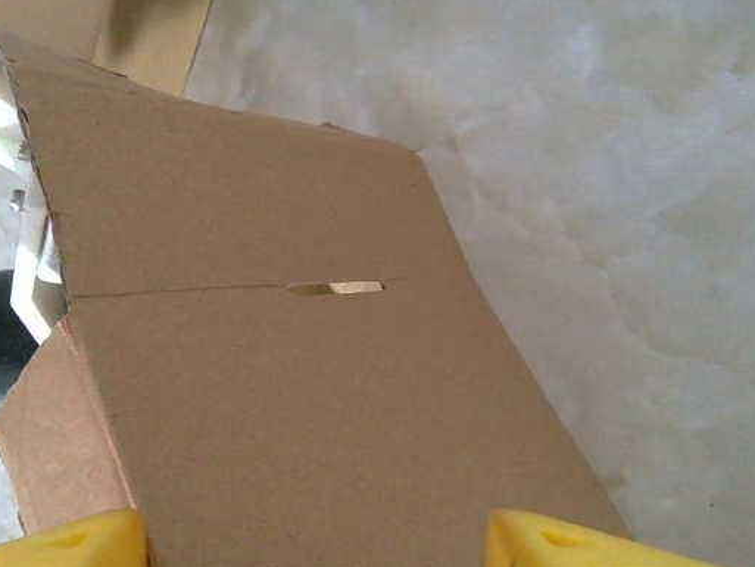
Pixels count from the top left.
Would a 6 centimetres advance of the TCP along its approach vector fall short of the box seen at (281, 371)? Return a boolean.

False

